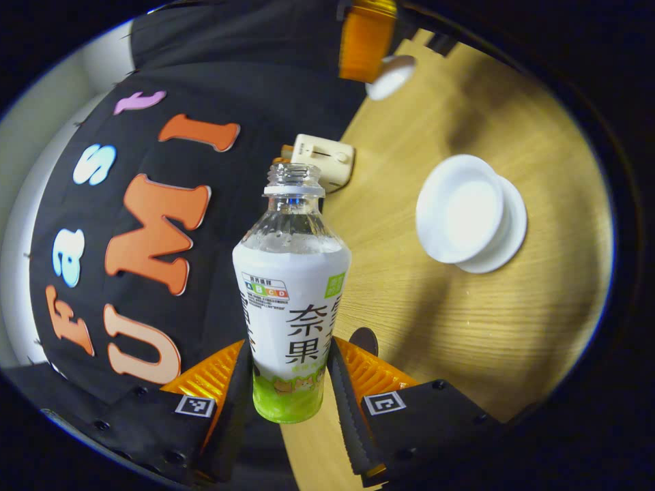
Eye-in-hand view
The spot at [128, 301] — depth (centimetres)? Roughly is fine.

41 centimetres

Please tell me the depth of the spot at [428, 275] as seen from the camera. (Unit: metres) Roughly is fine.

0.23 metres

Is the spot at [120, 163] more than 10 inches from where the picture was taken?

Yes

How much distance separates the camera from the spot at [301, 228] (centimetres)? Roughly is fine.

10 centimetres

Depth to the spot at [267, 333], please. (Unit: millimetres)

95 millimetres

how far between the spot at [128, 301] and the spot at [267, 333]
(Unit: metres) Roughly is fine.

0.64 metres

